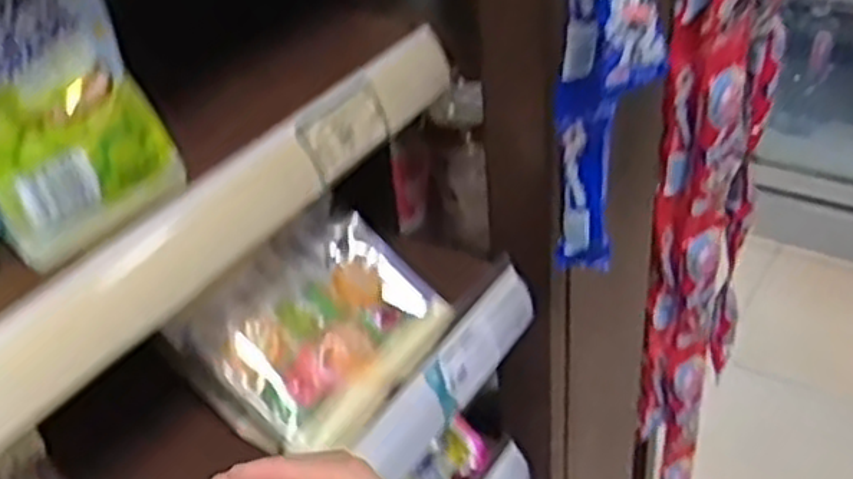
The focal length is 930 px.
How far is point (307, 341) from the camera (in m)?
0.568
